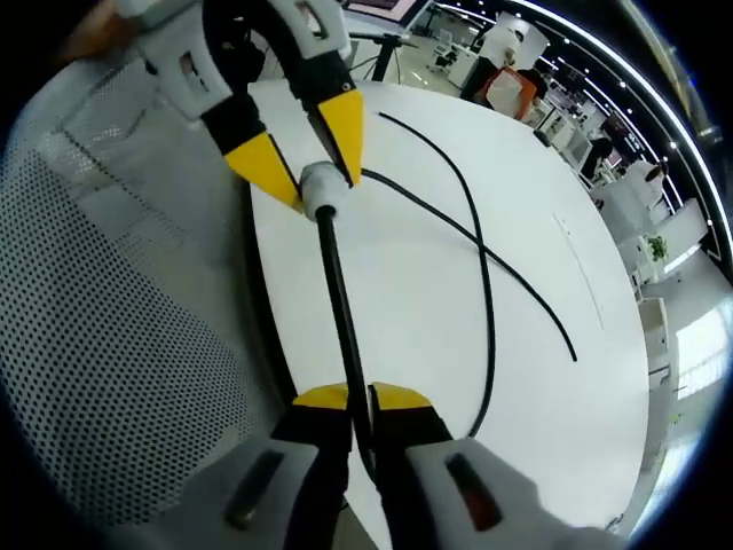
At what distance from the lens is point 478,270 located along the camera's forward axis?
269 mm

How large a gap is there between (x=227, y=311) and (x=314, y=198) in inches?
5.78

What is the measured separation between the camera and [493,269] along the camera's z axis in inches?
10.90

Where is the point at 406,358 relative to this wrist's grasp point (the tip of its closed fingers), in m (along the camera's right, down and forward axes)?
(0.031, 0.009, 0.079)

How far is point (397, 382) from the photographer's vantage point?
19.4 cm

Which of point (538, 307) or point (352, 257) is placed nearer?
point (352, 257)

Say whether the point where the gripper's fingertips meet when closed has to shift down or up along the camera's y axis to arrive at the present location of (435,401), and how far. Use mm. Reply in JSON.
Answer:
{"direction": "down", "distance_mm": 51}

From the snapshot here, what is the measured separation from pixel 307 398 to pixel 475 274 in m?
0.24

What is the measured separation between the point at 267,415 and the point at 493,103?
3477 millimetres

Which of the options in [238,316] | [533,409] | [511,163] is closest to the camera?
[238,316]

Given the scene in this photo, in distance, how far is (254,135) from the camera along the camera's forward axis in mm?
77

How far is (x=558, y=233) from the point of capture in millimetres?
384

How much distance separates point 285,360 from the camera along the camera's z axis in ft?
0.61

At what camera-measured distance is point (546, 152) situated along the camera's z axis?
0.64 meters

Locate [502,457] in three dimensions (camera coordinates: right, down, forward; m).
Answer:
(0.150, 0.199, 0.180)

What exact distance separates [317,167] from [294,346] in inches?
5.49

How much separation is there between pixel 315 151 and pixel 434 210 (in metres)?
0.17

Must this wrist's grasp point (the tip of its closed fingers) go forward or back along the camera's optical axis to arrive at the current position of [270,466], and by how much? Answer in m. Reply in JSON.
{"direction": "back", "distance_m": 0.081}

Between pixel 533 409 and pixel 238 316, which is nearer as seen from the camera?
pixel 238 316

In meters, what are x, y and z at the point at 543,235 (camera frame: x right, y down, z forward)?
(0.326, -0.078, 0.355)

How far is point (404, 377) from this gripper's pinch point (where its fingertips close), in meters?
0.08

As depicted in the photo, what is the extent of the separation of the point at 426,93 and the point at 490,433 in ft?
2.38

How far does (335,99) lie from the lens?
0.08 metres

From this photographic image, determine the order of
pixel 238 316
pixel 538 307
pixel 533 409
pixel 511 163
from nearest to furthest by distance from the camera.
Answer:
1. pixel 238 316
2. pixel 533 409
3. pixel 538 307
4. pixel 511 163

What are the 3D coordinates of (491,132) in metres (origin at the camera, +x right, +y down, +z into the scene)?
(0.335, -0.389, 0.498)

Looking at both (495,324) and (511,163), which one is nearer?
(495,324)

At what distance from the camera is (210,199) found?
21.4 cm
